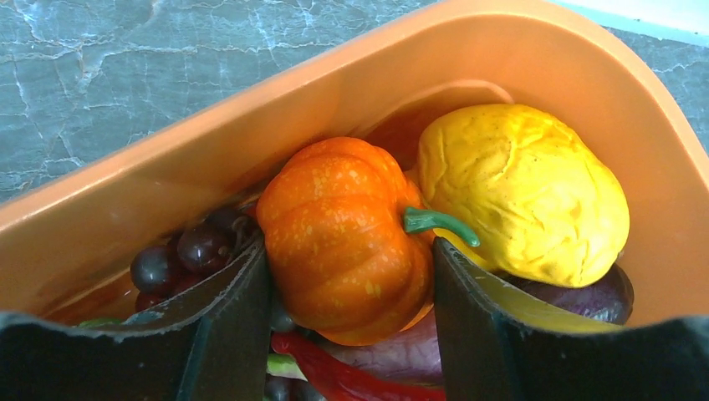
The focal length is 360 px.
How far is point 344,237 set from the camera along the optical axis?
113 mm

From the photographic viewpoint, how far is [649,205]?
5.57 inches

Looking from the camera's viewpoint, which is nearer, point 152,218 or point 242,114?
point 242,114

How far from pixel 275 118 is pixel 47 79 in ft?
0.731

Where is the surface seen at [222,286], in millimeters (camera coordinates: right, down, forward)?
(-36, 22, 93)

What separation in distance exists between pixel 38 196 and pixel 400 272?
0.095 m

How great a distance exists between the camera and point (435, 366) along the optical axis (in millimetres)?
145

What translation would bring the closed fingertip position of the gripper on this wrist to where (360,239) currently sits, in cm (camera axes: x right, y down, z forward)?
(0.2, -0.7, -3.6)

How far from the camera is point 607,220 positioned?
0.422ft

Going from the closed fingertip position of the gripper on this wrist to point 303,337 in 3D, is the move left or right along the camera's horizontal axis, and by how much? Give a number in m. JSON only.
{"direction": "left", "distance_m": 0.022}

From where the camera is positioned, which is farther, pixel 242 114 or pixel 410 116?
pixel 410 116

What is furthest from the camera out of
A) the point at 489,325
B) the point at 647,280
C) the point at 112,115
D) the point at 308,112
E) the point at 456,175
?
the point at 112,115

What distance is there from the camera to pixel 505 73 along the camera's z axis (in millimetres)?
144

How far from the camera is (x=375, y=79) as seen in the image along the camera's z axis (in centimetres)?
11.9

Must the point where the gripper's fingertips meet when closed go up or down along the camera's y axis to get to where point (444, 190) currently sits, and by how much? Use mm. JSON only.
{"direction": "up", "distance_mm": 23}

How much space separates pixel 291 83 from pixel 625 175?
5.31 inches

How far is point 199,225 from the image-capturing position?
15.0cm

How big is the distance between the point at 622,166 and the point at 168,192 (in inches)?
6.55

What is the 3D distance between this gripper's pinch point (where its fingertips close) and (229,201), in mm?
58

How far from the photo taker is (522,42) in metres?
0.125

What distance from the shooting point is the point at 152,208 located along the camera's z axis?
0.376 feet

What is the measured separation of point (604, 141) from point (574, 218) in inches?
1.53

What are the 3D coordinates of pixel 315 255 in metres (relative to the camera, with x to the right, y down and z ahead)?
(-0.014, 0.017, 0.114)

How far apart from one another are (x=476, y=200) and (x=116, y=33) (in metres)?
0.261

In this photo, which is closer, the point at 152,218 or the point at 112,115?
the point at 152,218

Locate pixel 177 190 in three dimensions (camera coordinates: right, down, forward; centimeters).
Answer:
(-5.7, -0.4, 11.3)

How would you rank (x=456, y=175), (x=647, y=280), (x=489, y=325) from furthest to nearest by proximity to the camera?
(x=647, y=280) > (x=456, y=175) > (x=489, y=325)
